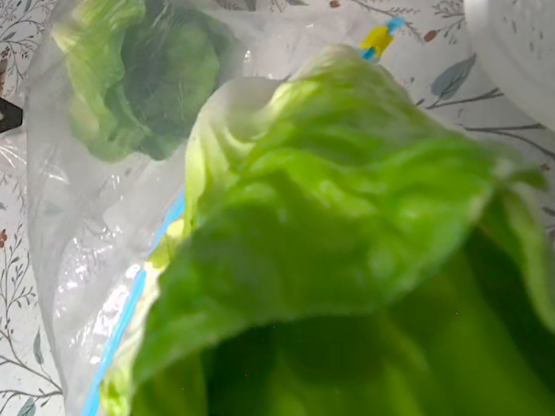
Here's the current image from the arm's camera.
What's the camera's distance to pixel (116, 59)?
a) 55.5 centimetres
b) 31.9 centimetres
b
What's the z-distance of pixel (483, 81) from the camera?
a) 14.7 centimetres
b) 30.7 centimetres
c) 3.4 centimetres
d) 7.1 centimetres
b
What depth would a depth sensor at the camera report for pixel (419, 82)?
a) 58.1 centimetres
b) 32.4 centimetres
b
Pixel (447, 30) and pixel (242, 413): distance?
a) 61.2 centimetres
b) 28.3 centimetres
b
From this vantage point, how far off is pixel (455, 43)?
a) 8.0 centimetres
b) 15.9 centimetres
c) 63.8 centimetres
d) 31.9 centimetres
d
